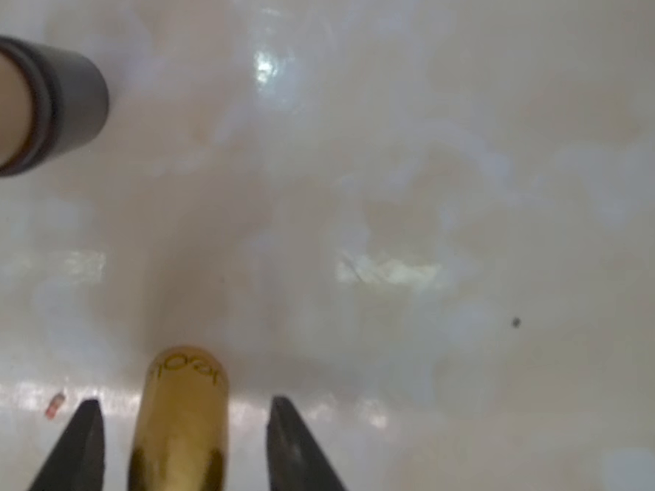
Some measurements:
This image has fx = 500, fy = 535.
measured depth of pixel (382, 155) - 10.9 centimeters
measured depth of pixel (238, 297) - 11.1 centimeters
measured depth of pixel (128, 331) - 10.8 centimeters
measured depth of pixel (114, 167) - 9.8 centimeters
measured depth of pixel (156, 66) - 9.4 centimeters
measured depth of pixel (550, 325) - 12.7 centimeters
depth to pixel (633, 52) - 11.4 centimeters
